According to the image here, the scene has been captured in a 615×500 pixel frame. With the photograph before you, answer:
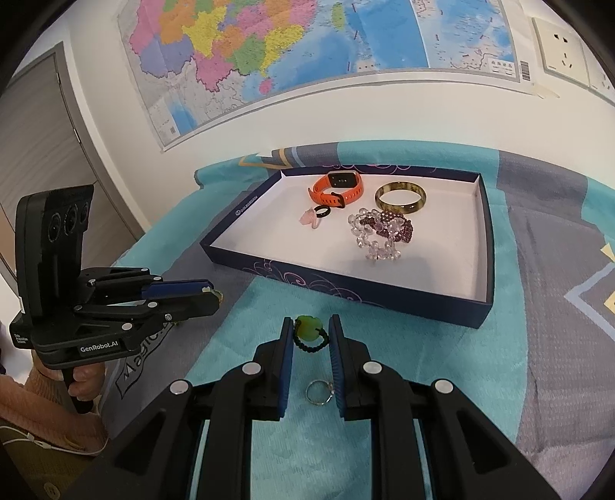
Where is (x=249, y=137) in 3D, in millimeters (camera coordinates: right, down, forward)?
(-127, -274, 436)

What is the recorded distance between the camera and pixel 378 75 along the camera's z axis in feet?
0.800

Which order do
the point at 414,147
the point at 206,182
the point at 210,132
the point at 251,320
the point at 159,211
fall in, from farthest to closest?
the point at 159,211
the point at 206,182
the point at 210,132
the point at 414,147
the point at 251,320

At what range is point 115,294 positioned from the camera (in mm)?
144

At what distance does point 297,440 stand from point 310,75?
446mm

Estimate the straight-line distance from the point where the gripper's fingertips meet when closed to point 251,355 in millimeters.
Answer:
74

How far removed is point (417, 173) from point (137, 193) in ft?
4.464

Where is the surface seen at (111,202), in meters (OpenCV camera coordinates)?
(-1.164, -0.371, 0.984)

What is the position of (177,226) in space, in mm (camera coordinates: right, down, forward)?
(-264, -78, 413)

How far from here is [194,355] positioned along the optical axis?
188mm

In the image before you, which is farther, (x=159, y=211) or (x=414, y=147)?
(x=159, y=211)

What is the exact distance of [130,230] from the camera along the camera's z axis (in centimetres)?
113.6

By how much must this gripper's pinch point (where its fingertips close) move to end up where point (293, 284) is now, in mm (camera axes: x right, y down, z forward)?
(-15, -20, 85)

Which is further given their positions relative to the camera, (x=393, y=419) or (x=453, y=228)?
(x=453, y=228)

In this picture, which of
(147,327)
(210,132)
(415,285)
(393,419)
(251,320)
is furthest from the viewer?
(210,132)

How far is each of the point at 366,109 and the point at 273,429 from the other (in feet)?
1.308

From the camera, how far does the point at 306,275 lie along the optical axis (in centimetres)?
18.9

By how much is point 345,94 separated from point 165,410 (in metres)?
0.402

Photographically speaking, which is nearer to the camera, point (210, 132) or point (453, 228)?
point (453, 228)

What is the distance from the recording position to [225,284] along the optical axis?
0.246 m

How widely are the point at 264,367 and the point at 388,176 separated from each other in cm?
27.5

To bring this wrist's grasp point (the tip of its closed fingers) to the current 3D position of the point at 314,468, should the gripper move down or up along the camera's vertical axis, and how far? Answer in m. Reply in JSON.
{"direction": "down", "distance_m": 0.085}

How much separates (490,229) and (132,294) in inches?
11.89

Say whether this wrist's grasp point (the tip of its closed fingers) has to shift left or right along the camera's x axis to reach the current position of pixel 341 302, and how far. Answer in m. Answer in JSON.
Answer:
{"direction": "right", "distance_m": 0.025}

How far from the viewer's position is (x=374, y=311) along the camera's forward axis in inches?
6.78

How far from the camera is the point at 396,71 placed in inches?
8.92

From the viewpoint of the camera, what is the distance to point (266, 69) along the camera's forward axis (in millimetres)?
301
